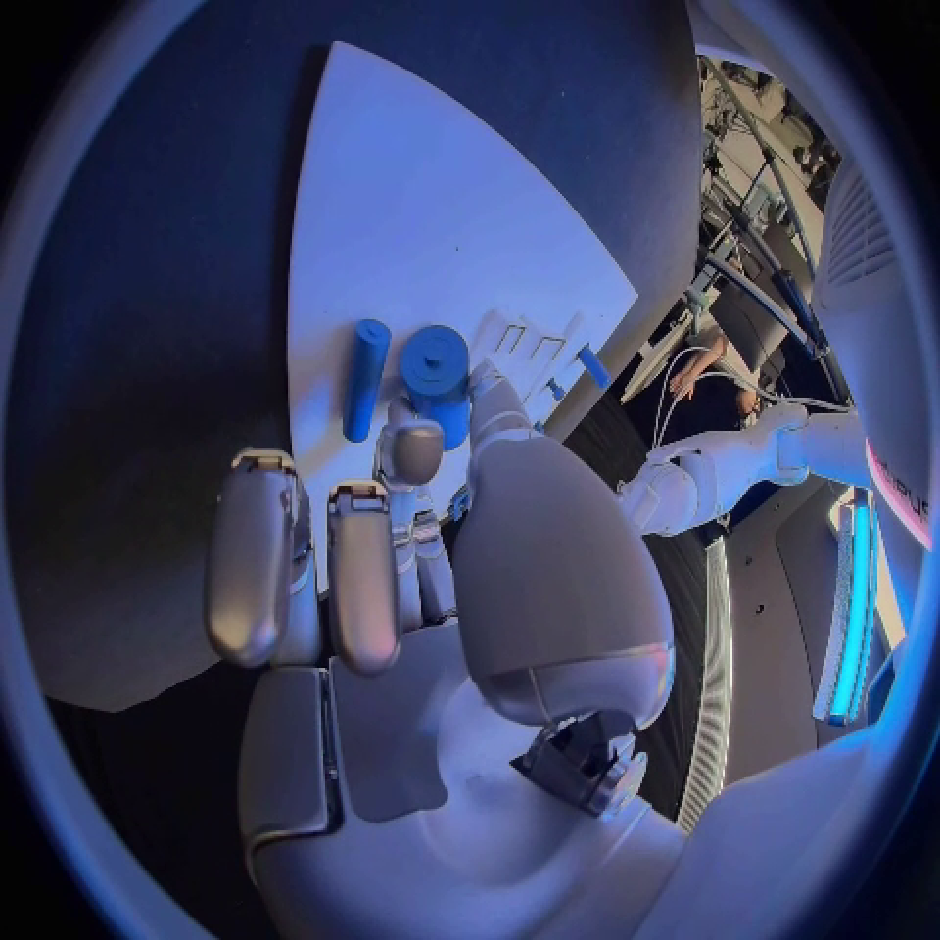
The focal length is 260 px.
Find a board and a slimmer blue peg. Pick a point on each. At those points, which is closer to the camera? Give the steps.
Board: pixel (422, 187), depth ≈ 7.0 cm
Slimmer blue peg: pixel (365, 378), depth ≈ 10.1 cm
Comparison: 7.0 < 10.1
Closer to the camera: board
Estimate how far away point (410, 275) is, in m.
0.095
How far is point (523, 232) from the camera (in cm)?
11.1
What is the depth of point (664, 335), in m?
1.255
